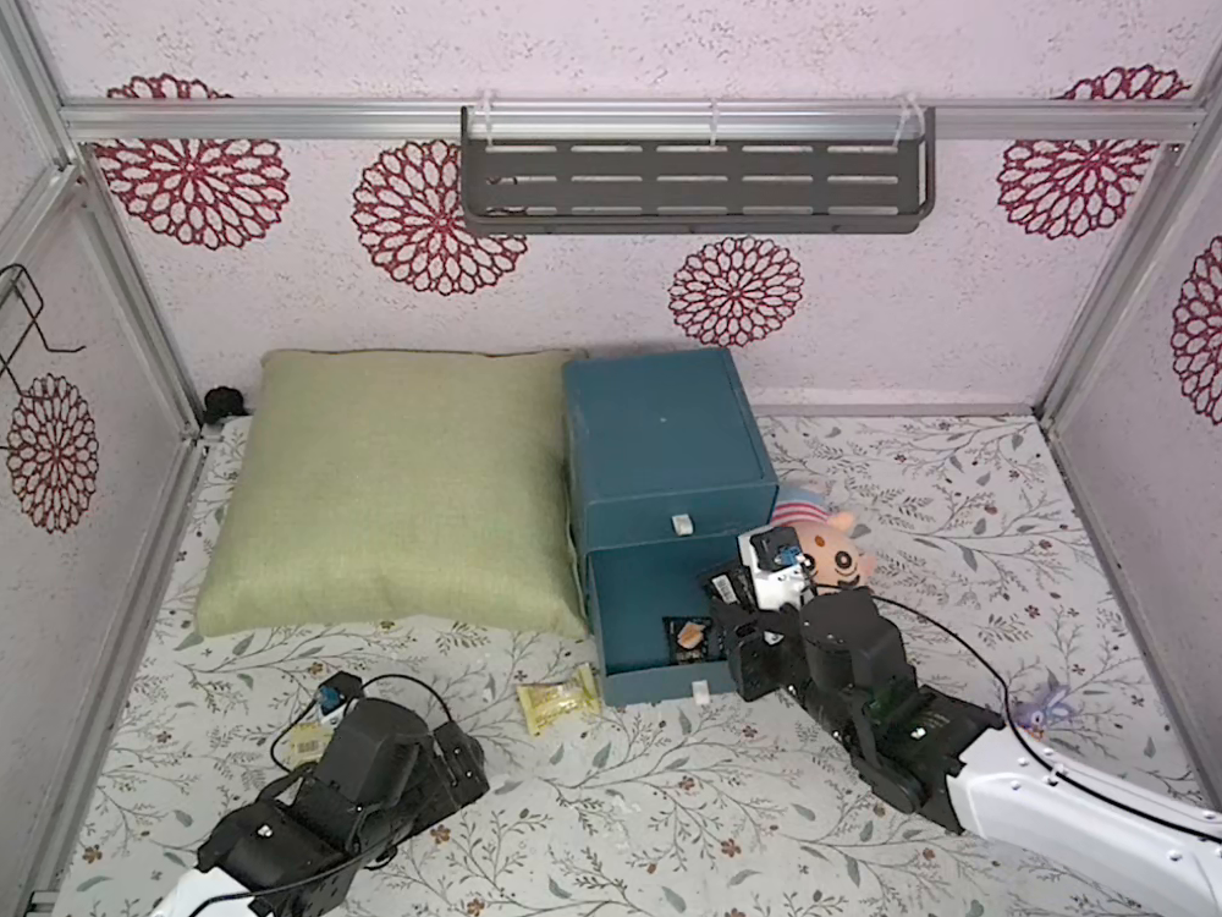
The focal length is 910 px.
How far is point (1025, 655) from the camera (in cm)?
100.4
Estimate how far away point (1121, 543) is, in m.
1.14
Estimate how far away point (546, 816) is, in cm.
89.1
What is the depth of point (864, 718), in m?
0.64
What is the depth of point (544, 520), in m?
1.00
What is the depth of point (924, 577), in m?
1.07
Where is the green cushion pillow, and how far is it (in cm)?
(463, 514), 97.6 cm
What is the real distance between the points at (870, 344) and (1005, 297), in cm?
17.1
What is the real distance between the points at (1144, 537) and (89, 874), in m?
1.21
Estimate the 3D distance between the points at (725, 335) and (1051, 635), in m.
0.54
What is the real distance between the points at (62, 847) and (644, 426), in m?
0.70
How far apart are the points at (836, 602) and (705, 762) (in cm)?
33.6
